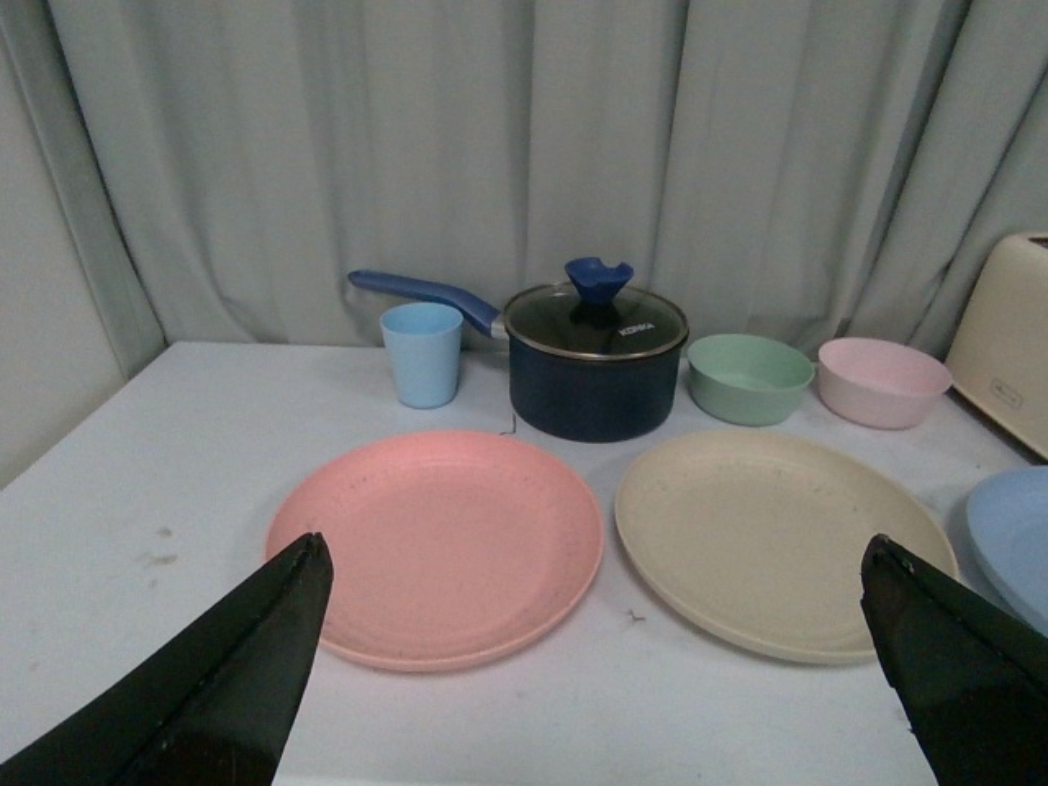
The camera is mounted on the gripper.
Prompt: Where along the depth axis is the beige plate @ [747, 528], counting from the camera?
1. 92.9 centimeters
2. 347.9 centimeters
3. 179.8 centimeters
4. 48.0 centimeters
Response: 4. 48.0 centimeters

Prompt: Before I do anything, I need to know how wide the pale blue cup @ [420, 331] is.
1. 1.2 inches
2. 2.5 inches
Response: 2. 2.5 inches

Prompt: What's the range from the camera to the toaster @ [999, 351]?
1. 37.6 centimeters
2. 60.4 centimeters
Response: 2. 60.4 centimeters

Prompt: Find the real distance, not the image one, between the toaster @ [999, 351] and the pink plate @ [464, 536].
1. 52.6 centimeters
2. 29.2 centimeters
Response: 1. 52.6 centimeters

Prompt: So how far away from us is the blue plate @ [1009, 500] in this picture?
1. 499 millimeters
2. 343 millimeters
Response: 1. 499 millimeters

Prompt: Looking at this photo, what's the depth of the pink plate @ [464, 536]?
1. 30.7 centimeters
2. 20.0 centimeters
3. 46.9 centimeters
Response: 3. 46.9 centimeters

